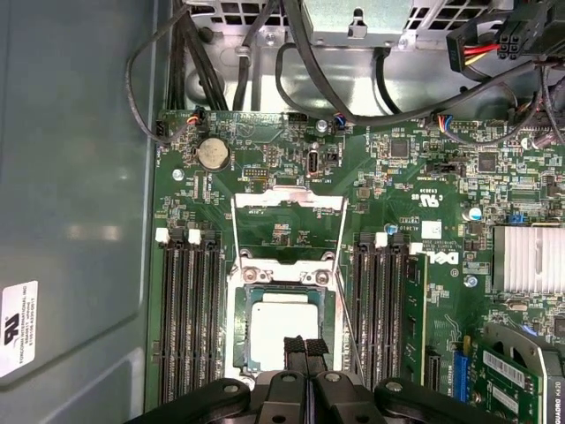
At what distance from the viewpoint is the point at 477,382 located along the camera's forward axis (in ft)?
0.67

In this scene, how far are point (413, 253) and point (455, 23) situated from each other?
0.514 ft

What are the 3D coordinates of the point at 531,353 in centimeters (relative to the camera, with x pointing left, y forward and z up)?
(-11.9, 16.4, -6.5)

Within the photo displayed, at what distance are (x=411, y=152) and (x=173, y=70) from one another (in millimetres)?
177

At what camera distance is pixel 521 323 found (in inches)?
8.86

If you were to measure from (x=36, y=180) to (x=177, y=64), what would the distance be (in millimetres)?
154

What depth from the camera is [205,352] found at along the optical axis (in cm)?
22.6

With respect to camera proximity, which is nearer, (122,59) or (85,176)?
(85,176)

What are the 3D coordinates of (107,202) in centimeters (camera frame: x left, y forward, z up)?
(9.2, 18.1, 0.7)

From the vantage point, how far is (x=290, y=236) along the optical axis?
0.756ft

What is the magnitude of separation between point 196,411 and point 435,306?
0.18m

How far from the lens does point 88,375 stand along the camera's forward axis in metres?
0.17

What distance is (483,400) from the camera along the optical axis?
19.8 centimetres

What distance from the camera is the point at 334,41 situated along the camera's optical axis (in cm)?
16.0

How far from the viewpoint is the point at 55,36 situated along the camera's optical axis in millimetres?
136

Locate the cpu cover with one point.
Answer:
(287, 200)

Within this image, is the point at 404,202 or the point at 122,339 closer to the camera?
the point at 122,339

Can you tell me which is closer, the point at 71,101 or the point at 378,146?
the point at 71,101
